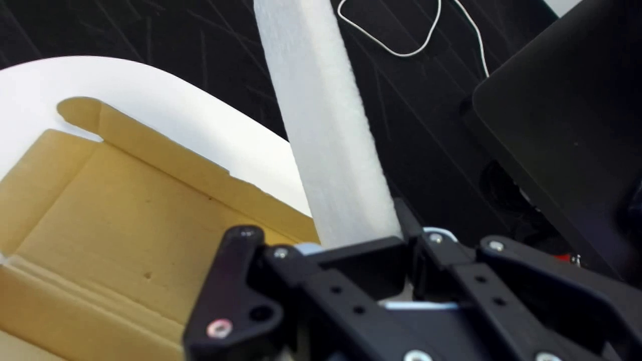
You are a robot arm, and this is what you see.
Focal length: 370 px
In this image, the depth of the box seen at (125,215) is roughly 32.5cm.
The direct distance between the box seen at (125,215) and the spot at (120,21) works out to 105.8cm.
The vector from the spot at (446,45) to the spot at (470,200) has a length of 73.9cm.
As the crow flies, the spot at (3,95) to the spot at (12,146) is 4.9cm.
